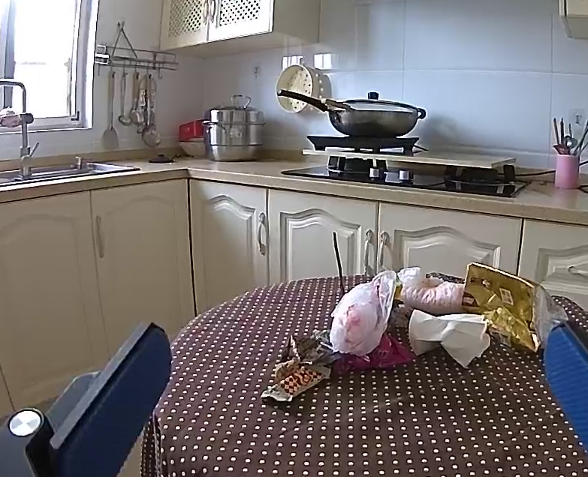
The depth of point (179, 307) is 181.9 centimeters.
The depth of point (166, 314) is 176.9 centimeters.
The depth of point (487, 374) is 45.8 centimeters.
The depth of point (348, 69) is 187.6 centimeters.
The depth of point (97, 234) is 146.4 centimeters.
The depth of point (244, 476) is 33.1 centimeters.
